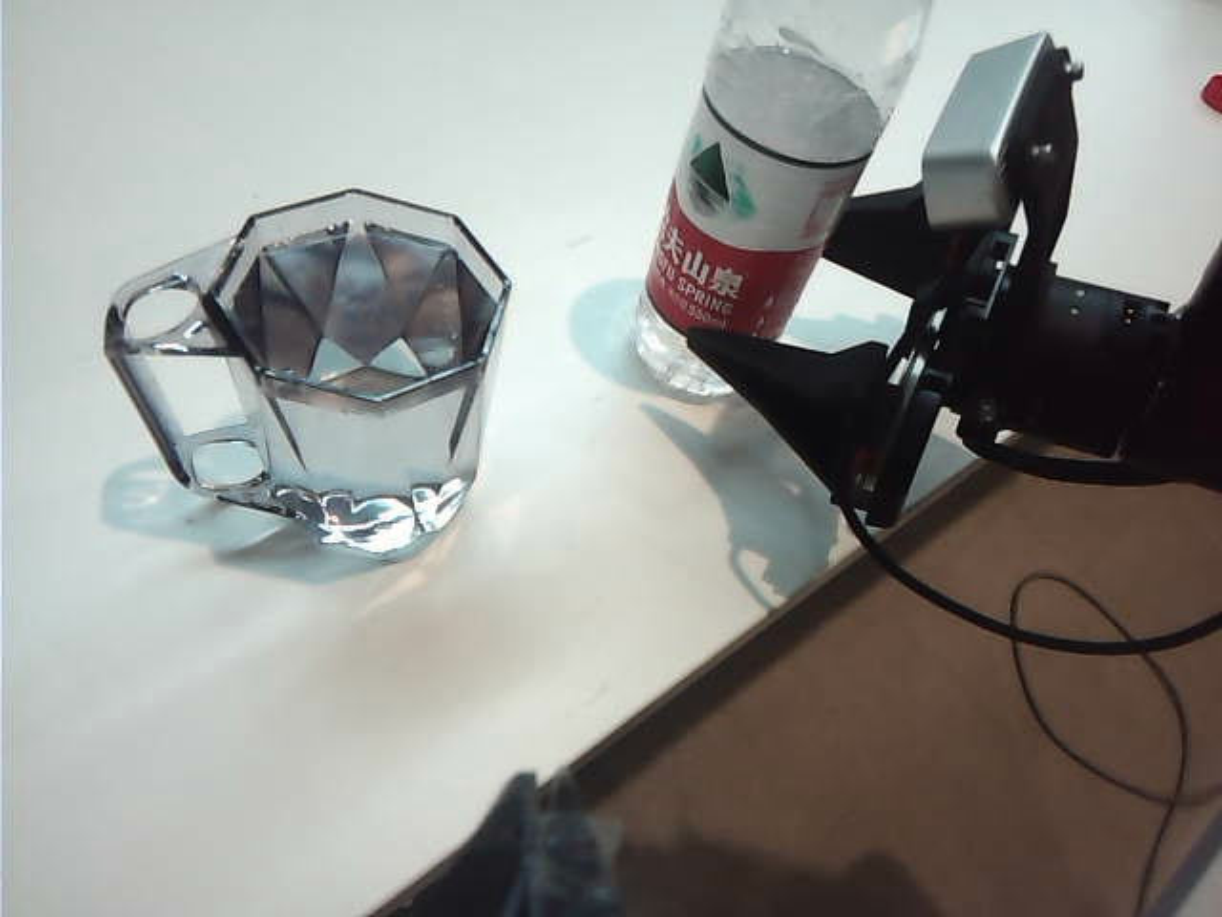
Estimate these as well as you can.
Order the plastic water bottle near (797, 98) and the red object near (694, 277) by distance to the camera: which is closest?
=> plastic water bottle
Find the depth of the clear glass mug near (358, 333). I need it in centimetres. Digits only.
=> 29.0
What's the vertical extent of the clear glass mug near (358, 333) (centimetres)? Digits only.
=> 10.1
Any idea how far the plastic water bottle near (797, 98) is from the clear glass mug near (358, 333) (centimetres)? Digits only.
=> 15.9
